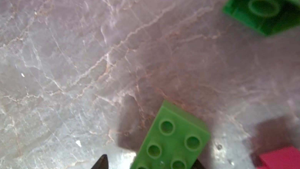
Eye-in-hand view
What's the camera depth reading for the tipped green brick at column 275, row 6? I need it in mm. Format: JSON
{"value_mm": 59}
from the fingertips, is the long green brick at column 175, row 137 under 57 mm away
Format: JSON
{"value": true}
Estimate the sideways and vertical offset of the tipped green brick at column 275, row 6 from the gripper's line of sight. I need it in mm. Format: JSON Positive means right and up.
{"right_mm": 61, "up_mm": 92}
